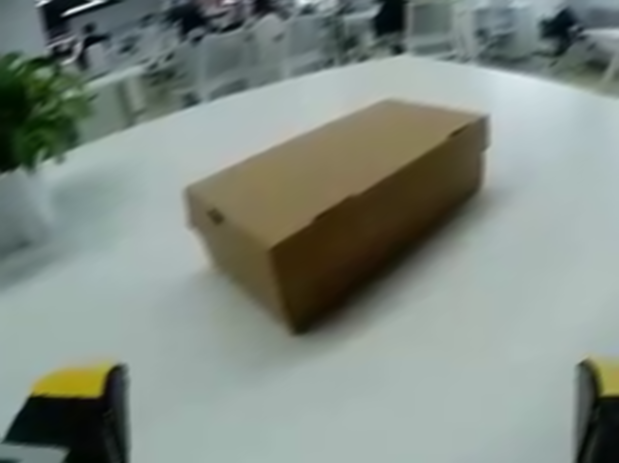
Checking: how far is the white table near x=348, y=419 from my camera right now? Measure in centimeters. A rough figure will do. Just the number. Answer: 24
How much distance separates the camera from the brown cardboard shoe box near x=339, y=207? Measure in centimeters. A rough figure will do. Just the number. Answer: 29
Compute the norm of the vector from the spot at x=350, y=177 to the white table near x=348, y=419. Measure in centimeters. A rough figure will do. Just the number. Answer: 19
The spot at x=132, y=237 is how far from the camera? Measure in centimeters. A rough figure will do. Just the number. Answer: 50
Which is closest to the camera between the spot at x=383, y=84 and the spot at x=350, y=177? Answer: spot at x=350, y=177
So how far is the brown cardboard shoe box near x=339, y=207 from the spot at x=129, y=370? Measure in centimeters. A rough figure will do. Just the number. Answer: 23
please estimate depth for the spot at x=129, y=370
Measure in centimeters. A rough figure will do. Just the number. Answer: 30
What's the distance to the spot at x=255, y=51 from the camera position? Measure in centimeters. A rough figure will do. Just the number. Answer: 274
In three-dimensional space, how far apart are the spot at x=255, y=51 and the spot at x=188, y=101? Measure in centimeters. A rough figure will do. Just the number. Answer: 63
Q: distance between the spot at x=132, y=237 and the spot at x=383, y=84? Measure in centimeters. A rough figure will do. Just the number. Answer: 71
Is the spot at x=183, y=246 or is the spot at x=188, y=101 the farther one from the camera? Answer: spot at x=188, y=101
